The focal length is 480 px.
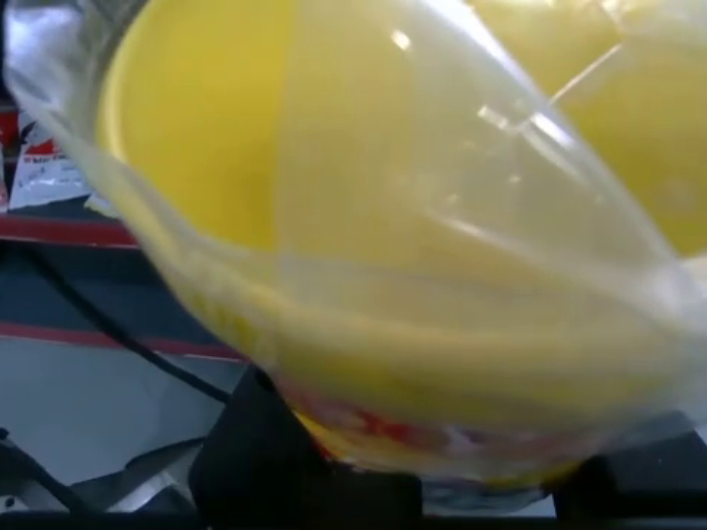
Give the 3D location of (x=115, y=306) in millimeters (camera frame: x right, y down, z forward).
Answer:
(-547, 98, 1159)

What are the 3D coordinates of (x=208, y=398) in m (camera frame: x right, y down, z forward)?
(-0.321, 0.298, 1.104)

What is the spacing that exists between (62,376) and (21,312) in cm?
17.8

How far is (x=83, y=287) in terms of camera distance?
118.9 cm

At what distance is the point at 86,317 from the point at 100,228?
0.495 meters

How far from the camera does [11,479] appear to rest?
1.420 ft

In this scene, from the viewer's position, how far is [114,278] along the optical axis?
118.7 centimetres

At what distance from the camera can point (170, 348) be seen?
1.108 metres

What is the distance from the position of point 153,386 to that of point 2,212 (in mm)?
504

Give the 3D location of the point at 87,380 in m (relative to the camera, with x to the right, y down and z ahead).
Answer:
(-0.609, 0.267, 1.160)

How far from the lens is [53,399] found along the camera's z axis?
3.782 feet

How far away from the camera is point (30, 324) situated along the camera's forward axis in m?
1.170

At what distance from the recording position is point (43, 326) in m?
1.164

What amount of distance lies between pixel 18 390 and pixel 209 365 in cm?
44.8

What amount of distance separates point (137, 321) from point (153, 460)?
0.363 metres

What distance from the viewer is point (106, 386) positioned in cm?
114.7

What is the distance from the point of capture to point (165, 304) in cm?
114.3

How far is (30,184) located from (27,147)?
0.060m
